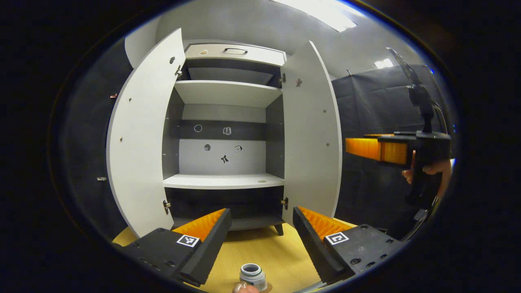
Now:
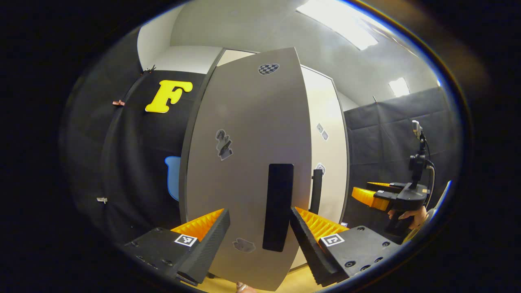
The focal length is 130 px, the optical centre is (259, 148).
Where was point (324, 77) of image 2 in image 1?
[277, 50]
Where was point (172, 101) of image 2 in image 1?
hidden
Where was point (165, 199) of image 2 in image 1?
hidden
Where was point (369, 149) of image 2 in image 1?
[347, 119]
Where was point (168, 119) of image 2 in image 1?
hidden
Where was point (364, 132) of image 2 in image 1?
[341, 103]
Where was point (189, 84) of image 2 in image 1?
hidden
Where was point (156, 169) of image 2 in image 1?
hidden
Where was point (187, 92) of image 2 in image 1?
hidden
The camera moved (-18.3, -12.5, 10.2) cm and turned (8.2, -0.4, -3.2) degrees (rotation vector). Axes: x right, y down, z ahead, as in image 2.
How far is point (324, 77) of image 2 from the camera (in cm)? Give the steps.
In image 1: (277, 50)
Lens distortion: too large to triangulate
Depth: about 48.3 cm
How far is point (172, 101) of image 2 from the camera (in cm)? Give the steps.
In image 1: hidden, so can't triangulate
Depth: about 67.1 cm
